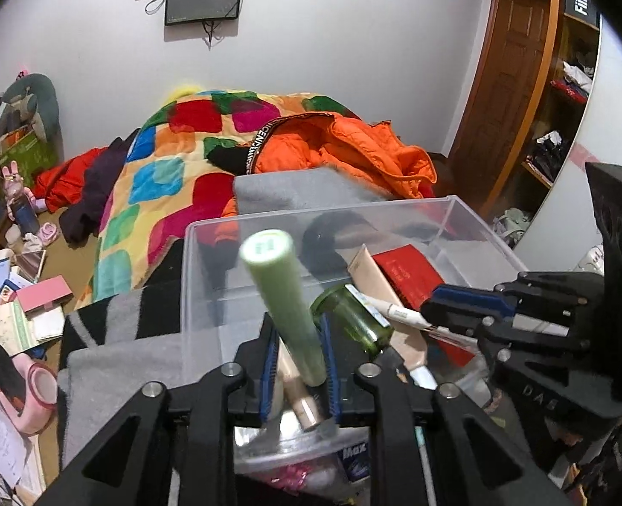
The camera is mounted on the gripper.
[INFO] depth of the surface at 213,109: 0.632 m
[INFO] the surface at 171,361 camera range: 0.163 m
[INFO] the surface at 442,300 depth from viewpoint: 0.147 m
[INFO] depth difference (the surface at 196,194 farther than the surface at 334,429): 0.301 m
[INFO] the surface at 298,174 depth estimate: 0.374 m
